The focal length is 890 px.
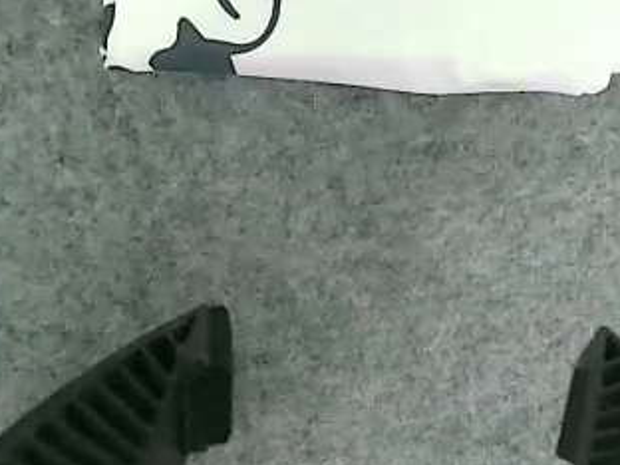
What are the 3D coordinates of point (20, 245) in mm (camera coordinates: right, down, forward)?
(-82, 4, 252)

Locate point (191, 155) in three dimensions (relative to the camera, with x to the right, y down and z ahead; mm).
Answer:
(-33, -22, 252)

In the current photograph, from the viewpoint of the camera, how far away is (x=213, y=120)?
250 mm

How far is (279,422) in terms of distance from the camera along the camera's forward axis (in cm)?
27.4

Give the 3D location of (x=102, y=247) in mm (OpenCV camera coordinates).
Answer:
(-59, 4, 255)

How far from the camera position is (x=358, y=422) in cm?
27.6

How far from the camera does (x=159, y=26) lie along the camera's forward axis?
0.22 m

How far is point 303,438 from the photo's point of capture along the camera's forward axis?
0.903 feet

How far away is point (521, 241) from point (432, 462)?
74mm

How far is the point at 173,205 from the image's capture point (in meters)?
0.26

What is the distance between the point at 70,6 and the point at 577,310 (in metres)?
0.17

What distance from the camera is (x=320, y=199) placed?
0.26 meters

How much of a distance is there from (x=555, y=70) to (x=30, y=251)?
15.2cm

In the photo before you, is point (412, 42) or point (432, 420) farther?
point (432, 420)

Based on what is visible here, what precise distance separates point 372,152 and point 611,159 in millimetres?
72

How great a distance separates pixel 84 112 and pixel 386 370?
0.12 metres

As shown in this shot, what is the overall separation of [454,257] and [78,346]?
0.373 feet

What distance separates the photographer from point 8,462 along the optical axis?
95 mm

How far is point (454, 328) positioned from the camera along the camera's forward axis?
274 mm

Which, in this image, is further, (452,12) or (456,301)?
(456,301)
